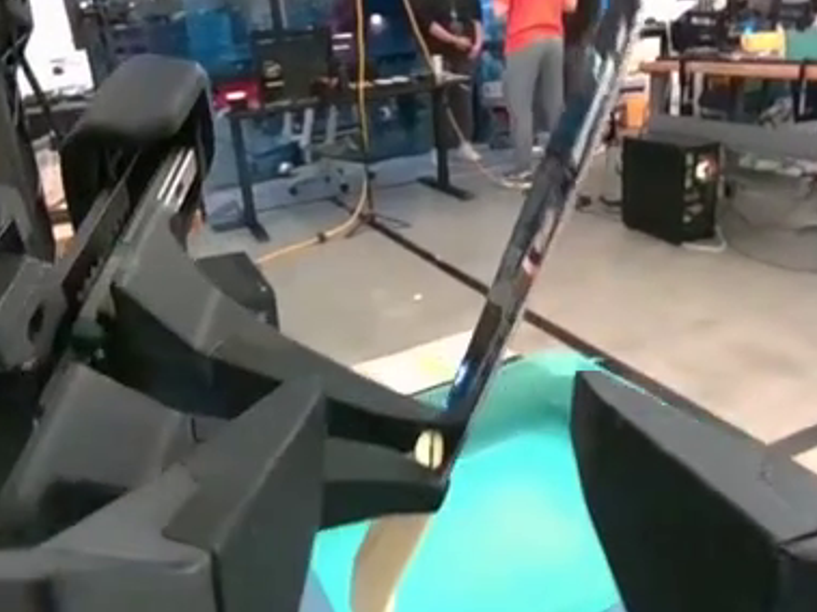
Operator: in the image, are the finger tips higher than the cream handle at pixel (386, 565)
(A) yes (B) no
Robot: A
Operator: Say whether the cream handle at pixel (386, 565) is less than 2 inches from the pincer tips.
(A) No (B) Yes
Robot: A
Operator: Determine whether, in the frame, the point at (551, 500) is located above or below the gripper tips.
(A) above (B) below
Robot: B
